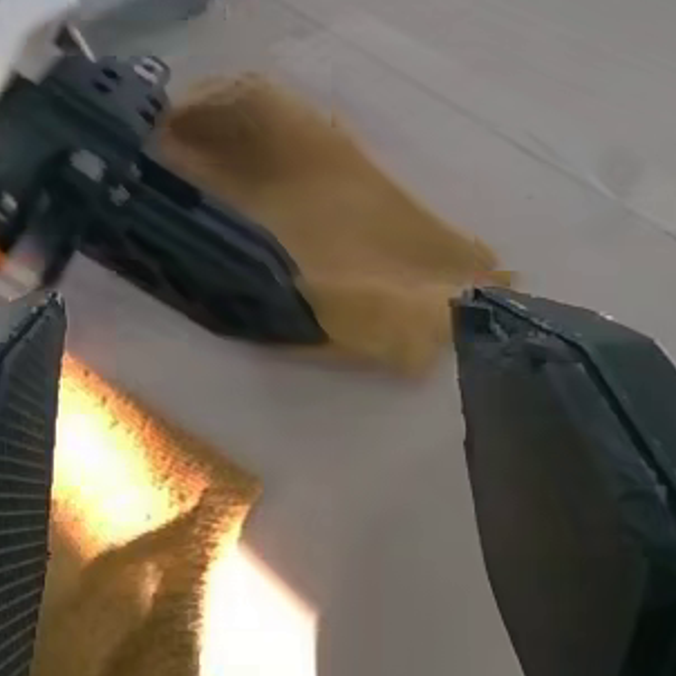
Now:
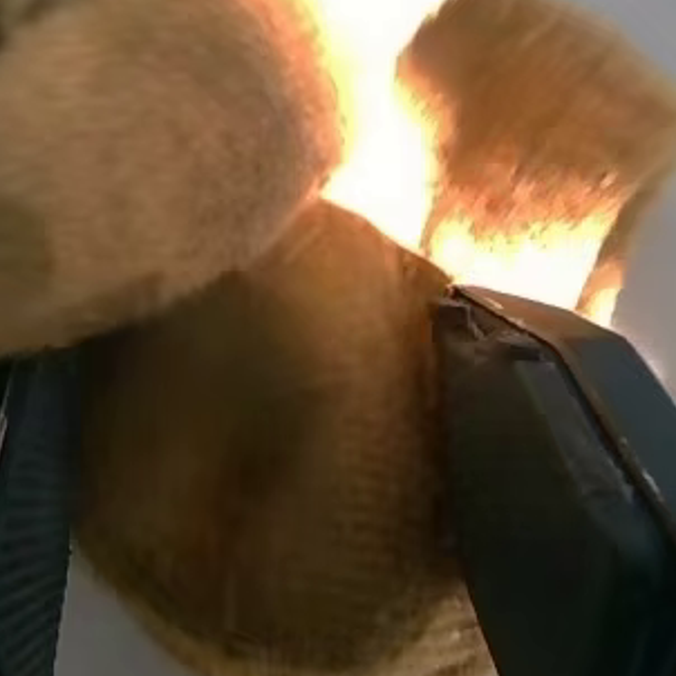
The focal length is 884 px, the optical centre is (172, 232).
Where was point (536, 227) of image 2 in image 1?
[236, 508]
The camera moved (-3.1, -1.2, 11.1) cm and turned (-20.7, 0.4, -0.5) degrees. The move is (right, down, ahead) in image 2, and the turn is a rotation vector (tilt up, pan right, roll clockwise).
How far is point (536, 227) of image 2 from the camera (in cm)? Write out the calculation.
Match in image 1: (236, 508)
Lens distortion: small
Without the rotation = (236, 508) rotated by (20.7, -0.4, 0.5) degrees = (226, 181)
Disparity in x = 226 - 536 = -310 px
Pixels from centre = 226 - 172 = 54 px
Depth = (focal length · move right - pixels from centre · move ahead) / disparity = (884 · (-3.1) - 54 · 11.1) / (-310) = (-2740.4 - 599.4) / (-310) = -3339.8 / (-310) = 10.8 cm
